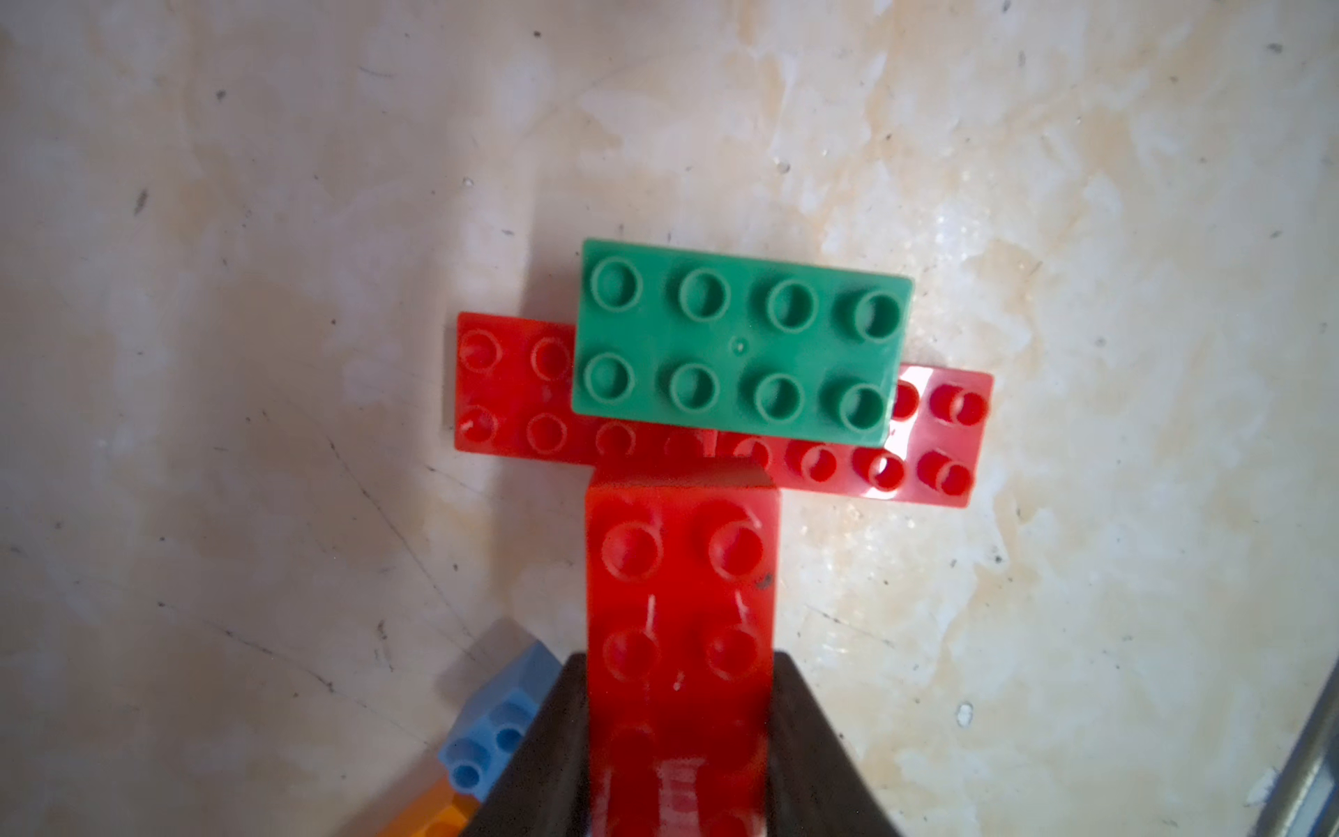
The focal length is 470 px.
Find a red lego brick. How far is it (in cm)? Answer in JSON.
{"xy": [681, 527], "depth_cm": 7.2}
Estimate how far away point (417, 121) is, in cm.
11.7
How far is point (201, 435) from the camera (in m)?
0.130
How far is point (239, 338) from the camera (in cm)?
12.6
